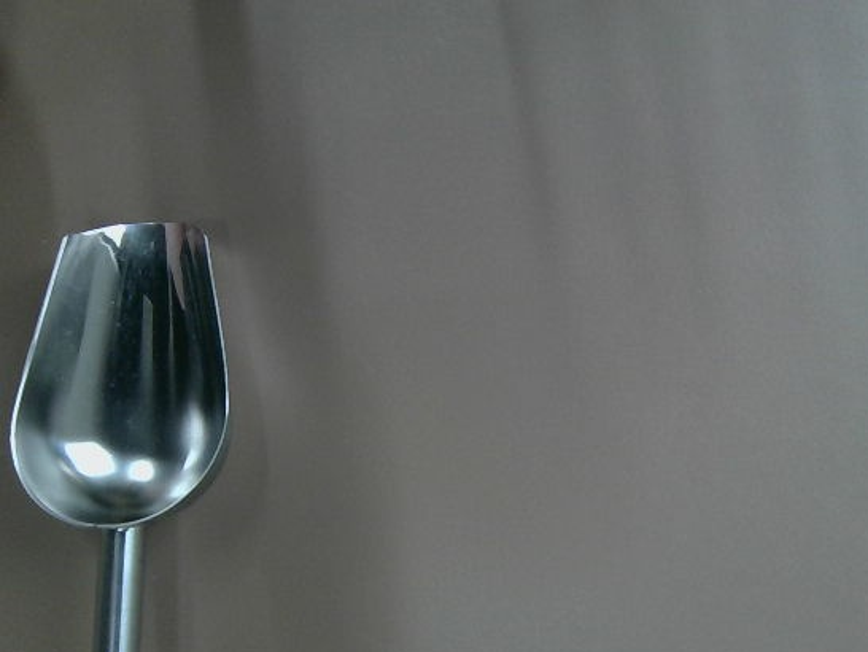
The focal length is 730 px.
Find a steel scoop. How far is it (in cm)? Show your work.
Location: (129, 399)
Edge pixels: (11, 456), (184, 501)
Apparent size = √((184 − 11)² + (501 − 456)²) = 179 px
Actual size ≈ 8.0 cm
Depth = focal length × actual size ÷ apparent size = 730 × 8.0 ÷ 179 = 32.6 cm
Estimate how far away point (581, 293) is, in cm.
36.5
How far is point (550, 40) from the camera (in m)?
0.37
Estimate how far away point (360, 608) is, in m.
0.36
